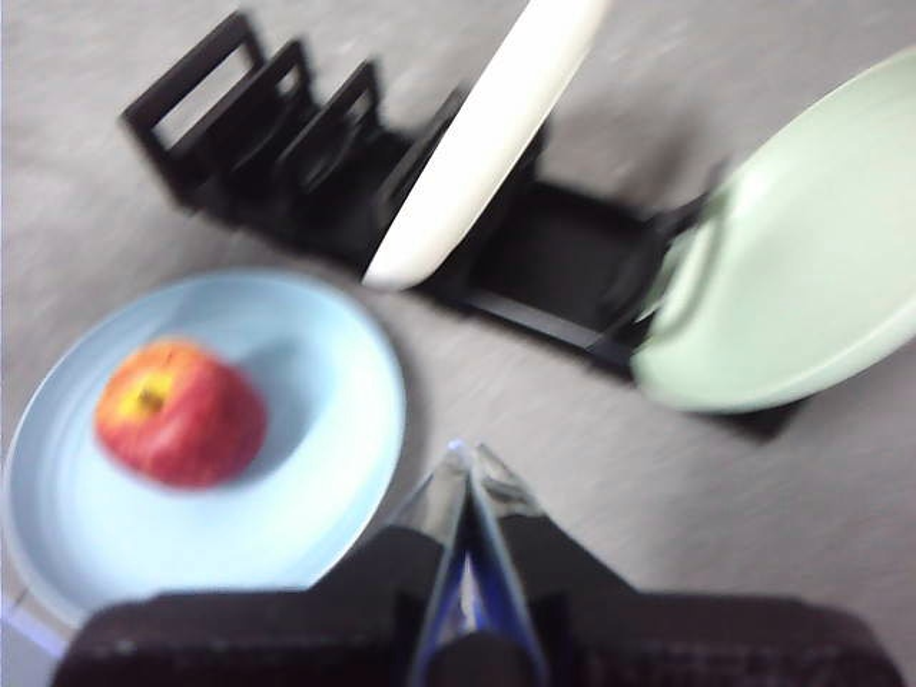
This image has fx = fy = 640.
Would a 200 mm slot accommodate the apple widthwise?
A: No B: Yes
B

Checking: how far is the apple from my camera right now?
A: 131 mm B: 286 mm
B

